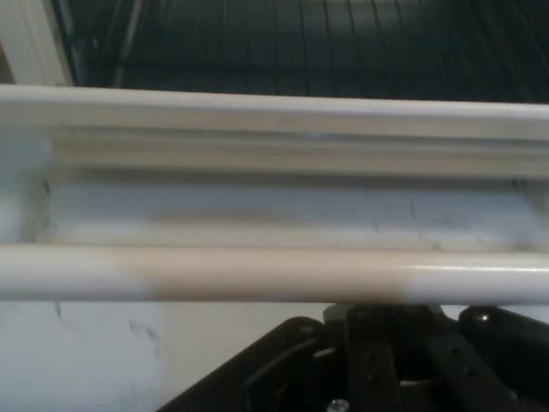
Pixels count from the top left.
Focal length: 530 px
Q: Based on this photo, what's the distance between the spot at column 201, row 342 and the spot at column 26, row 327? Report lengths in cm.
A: 11.4 cm
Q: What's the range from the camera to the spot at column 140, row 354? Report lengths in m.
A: 0.354 m
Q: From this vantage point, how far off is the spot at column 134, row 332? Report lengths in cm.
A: 36.0 cm
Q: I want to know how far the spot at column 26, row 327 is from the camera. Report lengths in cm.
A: 35.4 cm
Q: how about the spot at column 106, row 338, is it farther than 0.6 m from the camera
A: Nope
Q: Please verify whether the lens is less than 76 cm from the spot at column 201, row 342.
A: Yep
